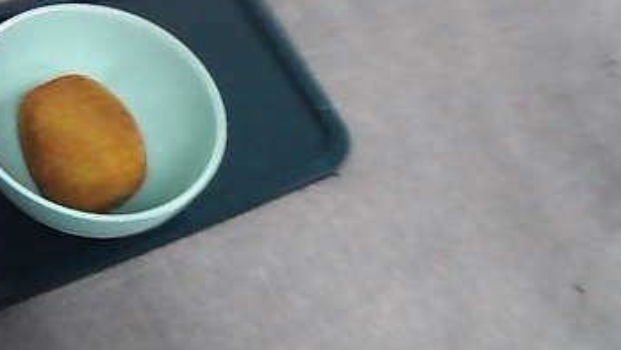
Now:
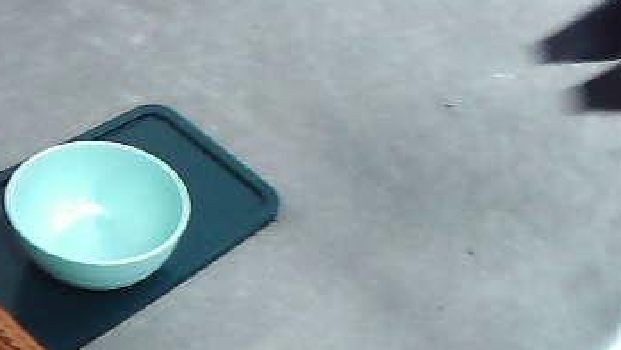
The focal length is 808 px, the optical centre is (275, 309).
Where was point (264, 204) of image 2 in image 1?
[327, 147]
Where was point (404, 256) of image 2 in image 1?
[490, 272]
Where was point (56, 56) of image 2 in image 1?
out of view
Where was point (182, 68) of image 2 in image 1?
out of view
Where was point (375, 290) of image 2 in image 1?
[438, 313]
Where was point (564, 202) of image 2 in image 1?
out of view
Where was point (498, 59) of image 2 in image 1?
out of view
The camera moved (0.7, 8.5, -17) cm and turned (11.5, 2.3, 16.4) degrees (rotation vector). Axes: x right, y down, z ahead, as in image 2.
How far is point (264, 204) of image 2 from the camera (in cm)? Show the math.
Same point in image 1: (327, 147)
Lens distortion: small
Corrected for the turn = (327, 147) rotated by (-11.5, -2.3, -16.4) degrees = (270, 306)
Parallax in y = 306 - 204 = 102 px
Pixels from centre = 306 - 309 = -3 px
Depth = (focal length * move down - pixels from centre * move ahead) / parallax = (808 * 8.5 - (-3) * (-17)) / 102 = (6868 - 51) / 102 = 6817 / 102 = 66.8 cm
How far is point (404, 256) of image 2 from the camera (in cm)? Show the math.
Same point in image 1: (490, 272)
Lens distortion: small
Corrected for the turn = (490, 272) rotated by (-11.5, -2.3, -16.4) degrees = (461, 378)
Parallax in y = 378 - 256 = 122 px
Pixels from centre = 378 - 309 = 69 px
Depth = (focal length * move down - pixels from centre * move ahead) / parallax = (808 * 8.5 - 69 * (-17)) / 122 = (6868 - (-1173)) / 122 = 8041 / 122 = 65.9 cm
